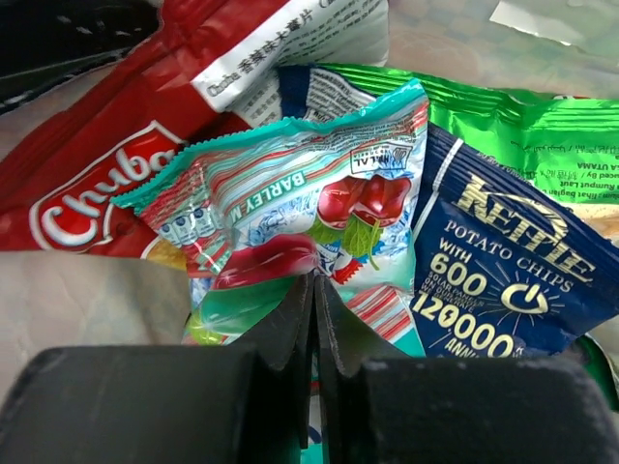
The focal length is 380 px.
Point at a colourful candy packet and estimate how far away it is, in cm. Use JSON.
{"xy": [291, 193], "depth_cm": 12.5}
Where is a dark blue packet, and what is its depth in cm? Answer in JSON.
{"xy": [492, 280], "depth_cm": 14.1}
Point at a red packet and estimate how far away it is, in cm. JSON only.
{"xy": [102, 188], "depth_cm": 14.0}
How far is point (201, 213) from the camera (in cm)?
14.7
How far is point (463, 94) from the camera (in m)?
0.153
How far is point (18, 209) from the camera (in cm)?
13.3
